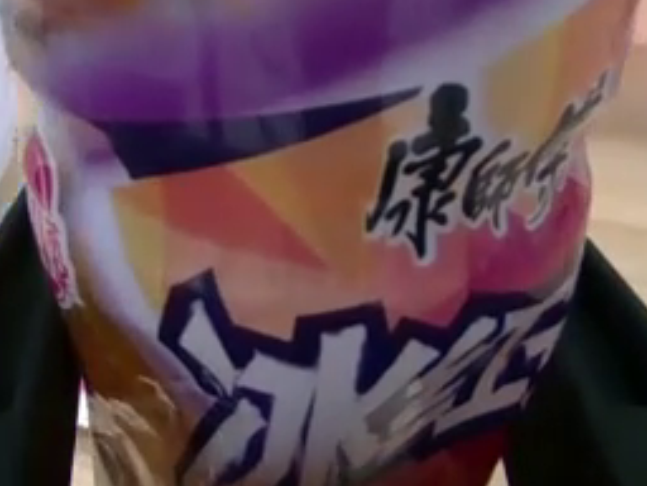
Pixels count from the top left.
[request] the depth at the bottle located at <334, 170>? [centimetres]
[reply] 6.6 centimetres.
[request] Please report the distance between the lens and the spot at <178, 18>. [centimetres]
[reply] 5.9 centimetres.
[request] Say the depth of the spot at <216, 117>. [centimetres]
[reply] 6.3 centimetres.
